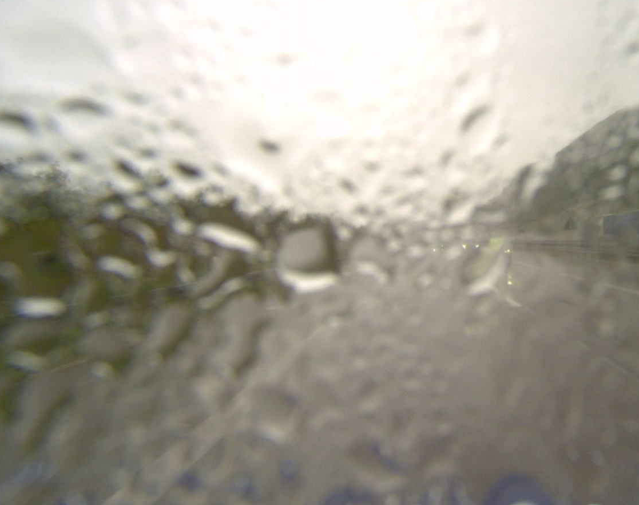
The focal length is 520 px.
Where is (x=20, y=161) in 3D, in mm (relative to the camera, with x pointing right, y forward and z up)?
(-10041, 20645, 3197)

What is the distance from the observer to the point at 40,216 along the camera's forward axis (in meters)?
20.1

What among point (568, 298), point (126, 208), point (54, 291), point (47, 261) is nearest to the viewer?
point (568, 298)

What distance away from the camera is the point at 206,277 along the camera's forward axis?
75.4ft

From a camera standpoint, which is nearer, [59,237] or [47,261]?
[47,261]

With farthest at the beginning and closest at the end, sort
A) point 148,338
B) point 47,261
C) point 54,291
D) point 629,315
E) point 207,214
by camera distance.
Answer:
point 207,214 → point 47,261 → point 54,291 → point 148,338 → point 629,315

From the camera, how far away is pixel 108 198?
25.0 metres

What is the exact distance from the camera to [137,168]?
28.7m

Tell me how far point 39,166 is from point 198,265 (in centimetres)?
671

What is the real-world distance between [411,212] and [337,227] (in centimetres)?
6798

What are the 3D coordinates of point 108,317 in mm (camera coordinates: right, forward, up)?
(-3379, 9715, -1095)

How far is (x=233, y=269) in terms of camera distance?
26.0 meters

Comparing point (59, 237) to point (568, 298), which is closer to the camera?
point (568, 298)

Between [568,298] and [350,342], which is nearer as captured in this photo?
[350,342]

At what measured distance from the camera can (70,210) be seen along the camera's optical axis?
21.7 meters

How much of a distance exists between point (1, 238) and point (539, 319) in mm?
14820

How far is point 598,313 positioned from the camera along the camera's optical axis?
1014cm

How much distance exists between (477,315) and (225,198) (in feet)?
87.4

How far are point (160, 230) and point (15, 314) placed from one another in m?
13.4

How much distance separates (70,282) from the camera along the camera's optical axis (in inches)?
634

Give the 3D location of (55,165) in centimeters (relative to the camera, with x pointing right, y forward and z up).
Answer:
(-904, 2082, 313)

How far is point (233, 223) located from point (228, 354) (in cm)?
2908

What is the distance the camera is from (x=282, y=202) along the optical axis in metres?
46.8
